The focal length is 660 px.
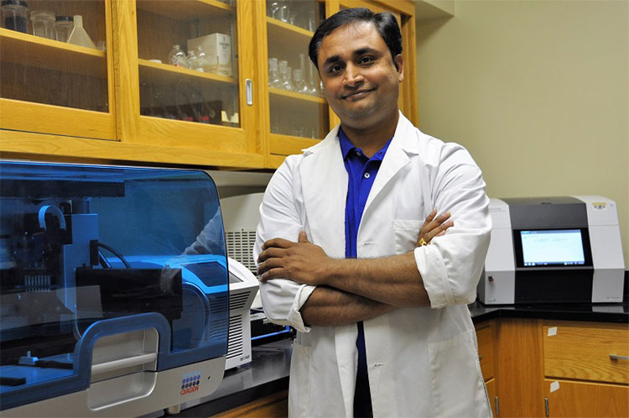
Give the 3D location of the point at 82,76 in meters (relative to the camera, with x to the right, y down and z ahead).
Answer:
(-0.62, -0.35, 1.76)

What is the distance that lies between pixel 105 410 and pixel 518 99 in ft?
8.49

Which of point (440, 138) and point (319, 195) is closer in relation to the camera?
point (319, 195)

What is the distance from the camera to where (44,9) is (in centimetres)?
169

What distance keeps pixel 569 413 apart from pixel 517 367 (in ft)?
0.78

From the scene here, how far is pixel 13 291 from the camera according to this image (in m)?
0.99

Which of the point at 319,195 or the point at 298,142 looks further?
the point at 298,142

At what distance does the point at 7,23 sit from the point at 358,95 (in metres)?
0.87

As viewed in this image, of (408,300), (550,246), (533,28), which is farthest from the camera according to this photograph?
(533,28)

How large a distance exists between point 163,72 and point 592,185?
6.53ft

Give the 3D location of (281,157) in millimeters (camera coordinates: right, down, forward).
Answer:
(-119, -185, 2355)

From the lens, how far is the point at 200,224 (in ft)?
4.37

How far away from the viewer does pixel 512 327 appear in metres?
2.53

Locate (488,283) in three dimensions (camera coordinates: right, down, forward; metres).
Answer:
(0.69, 0.30, 2.62)

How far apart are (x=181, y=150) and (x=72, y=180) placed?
87cm

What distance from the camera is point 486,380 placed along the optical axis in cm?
250

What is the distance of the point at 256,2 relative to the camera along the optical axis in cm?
227

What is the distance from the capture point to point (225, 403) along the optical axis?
1.47m

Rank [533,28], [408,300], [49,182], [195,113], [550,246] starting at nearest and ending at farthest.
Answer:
[49,182], [408,300], [195,113], [550,246], [533,28]

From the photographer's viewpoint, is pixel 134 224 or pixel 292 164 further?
pixel 292 164

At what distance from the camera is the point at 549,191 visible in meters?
3.08

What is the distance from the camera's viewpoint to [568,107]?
9.93 feet

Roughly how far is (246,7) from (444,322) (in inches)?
51.3
